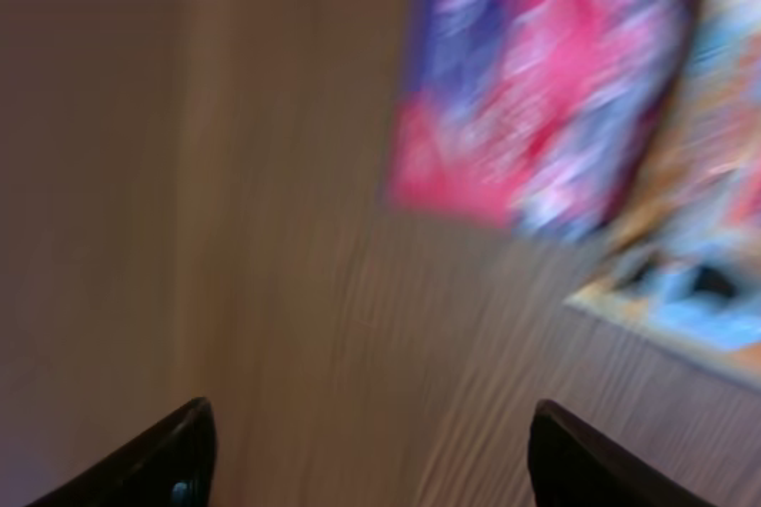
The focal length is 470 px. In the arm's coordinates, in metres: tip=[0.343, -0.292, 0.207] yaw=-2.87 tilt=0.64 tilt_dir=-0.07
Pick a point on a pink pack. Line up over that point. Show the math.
Pink pack: pixel (530, 100)
Spot straight below the gripper: (589, 247)
Error right in the image ≈ -0.024 m
Error up in the image ≈ 0.078 m
Image right, in the arm's axes = (cos(yaw), sin(yaw)) = (cos(-2.87), sin(-2.87)) = (-0.963, -0.268)
Image up, in the arm's axes = (-sin(yaw), cos(yaw)) = (0.268, -0.963)
Move = error right · image right + error up · image up = -0.024 · (-0.963, -0.268) + 0.078 · (0.268, -0.963) = (0.044, -0.069) m
Goal = tip + move = (0.343, -0.292) + (0.044, -0.069) = (0.387, -0.361) m
Distance to move = √(0.044² + (-0.069)²) = 0.082 m
Lined up before the move (within 0.02 m)? 0.082 ≥ 0.02, so no
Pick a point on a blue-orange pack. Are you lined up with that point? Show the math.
Blue-orange pack: pixel (731, 257)
Spot straight below the gripper: (589, 247)
Error right in the image ≈ 0.064 m
Error up in the image ≈ 0.010 m, after correcting for the viewing angle (in raw pixels, the point is below the landing spot)
Image right, in the arm's axes = (cos(yaw), sin(yaw)) = (cos(-2.87), sin(-2.87)) = (-0.963, -0.268)
Image up, in the arm's axes = (-sin(yaw), cos(yaw)) = (0.268, -0.963)
Move = error right · image right + error up · image up = 0.064 · (-0.963, -0.268) + 0.010 · (0.268, -0.963) = (-0.059, -0.027) m
Goal = tip + move = (0.343, -0.292) + (-0.059, -0.027) = (0.284, -0.319) m
Distance to move = √((-0.059)² + (-0.027)²) = 0.065 m
Lined up (within 0.02 m)? 0.065 ≥ 0.02, so no
